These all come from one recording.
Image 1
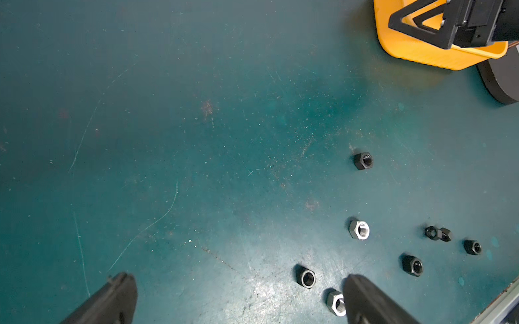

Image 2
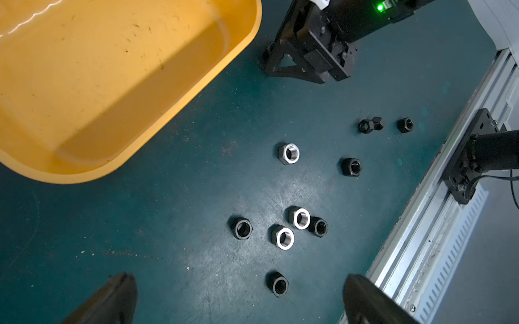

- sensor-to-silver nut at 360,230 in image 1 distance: 13.2 inches
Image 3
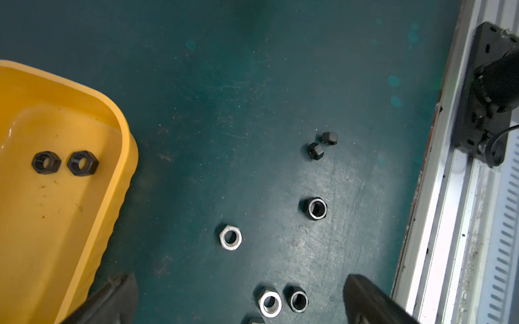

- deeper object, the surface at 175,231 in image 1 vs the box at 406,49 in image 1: the box at 406,49 in image 1
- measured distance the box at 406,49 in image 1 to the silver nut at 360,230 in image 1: 11.8 inches
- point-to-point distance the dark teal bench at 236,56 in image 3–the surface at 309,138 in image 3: 5.4 inches
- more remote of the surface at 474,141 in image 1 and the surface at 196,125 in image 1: the surface at 474,141 in image 1
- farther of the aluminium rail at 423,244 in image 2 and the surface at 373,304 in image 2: the aluminium rail at 423,244 in image 2
